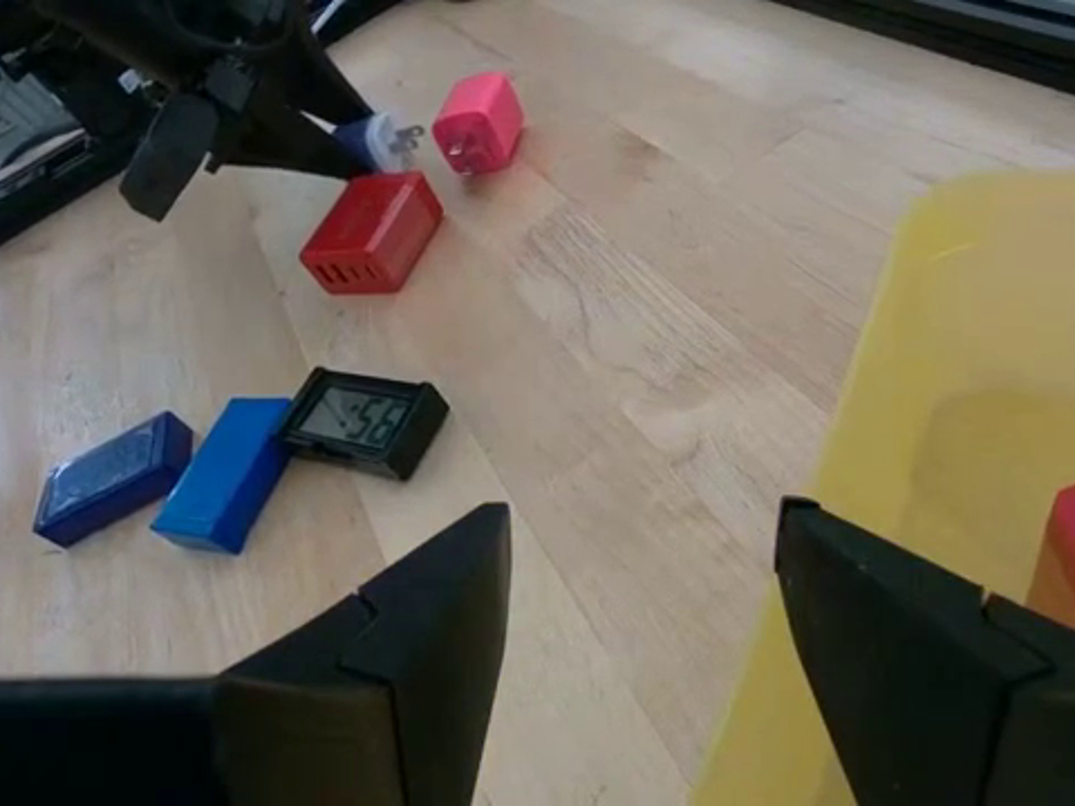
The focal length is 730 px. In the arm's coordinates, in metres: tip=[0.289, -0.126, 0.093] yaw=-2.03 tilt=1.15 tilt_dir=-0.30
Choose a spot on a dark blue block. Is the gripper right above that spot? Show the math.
Dark blue block: pixel (117, 475)
Spot straight below the gripper: (748, 736)
Error right in the image: about -0.233 m
Error up in the image: about 0.121 m
Image right, in the arm's axes = (cos(yaw), sin(yaw)) = (cos(-2.03), sin(-2.03)) = (-0.443, -0.896)
Image up, in the arm's axes = (-sin(yaw), cos(yaw)) = (0.896, -0.443)
Move = error right * image right + error up * image up = -0.233 * (-0.443, -0.896) + 0.121 * (0.896, -0.443) = (0.212, 0.155) m
Target = tip + move = (0.289, -0.126) + (0.212, 0.155) = (0.501, 0.029) m
Length of the move = sqrt(0.212^2 + 0.155^2) = 0.263 m
Lined up (within 0.02 m)? 0.263 >= 0.02, so no
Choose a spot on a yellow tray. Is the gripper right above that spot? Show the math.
Yellow tray: pixel (975, 336)
Spot straight below the gripper: (748, 736)
Error right in the image: about 0.080 m
Error up in the image: about 0.085 m
Image right, in the arm's axes = (cos(yaw), sin(yaw)) = (cos(-2.03), sin(-2.03)) = (-0.443, -0.896)
Image up, in the arm's axes = (-sin(yaw), cos(yaw)) = (0.896, -0.443)
Move = error right * image right + error up * image up = 0.080 * (-0.443, -0.896) + 0.085 * (0.896, -0.443) = (0.041, -0.109) m
Target = tip + move = (0.289, -0.126) + (0.041, -0.109) = (0.330, -0.235) m
Length of the move = sqrt(0.041^2 + (-0.109)^2) = 0.116 m
Lined up (within 0.02 m)? 0.116 >= 0.02, so no
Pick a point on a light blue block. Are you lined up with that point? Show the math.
Light blue block: pixel (227, 469)
Spot straight below the gripper: (748, 736)
Error right in the image: about -0.174 m
Error up in the image: about 0.110 m
Image right, in the arm's axes = (cos(yaw), sin(yaw)) = (cos(-2.03), sin(-2.03)) = (-0.443, -0.896)
Image up, in the arm's axes = (-sin(yaw), cos(yaw)) = (0.896, -0.443)
Move = error right * image right + error up * image up = -0.174 * (-0.443, -0.896) + 0.110 * (0.896, -0.443) = (0.176, 0.107) m
Target = tip + move = (0.289, -0.126) + (0.176, 0.107) = (0.465, -0.019) m
Length of the move = sqrt(0.176^2 + 0.107^2) = 0.206 m
Lined up (within 0.02 m)? 0.206 >= 0.02, so no
